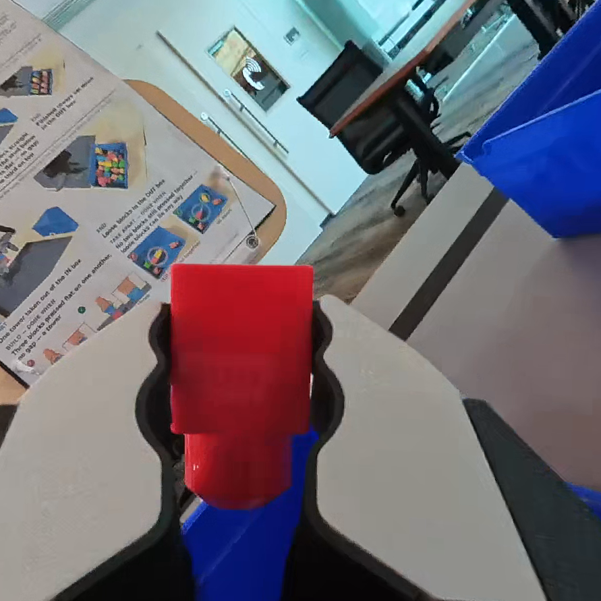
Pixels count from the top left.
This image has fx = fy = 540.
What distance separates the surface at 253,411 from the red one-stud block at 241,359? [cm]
approx. 1.2 cm
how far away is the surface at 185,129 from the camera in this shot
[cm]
approx. 55.4 cm
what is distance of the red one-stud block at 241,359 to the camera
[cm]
approx. 11.9 cm
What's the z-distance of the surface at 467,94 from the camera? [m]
approx. 5.063 m
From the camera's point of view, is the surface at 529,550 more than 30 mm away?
yes
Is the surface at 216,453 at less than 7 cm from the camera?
no
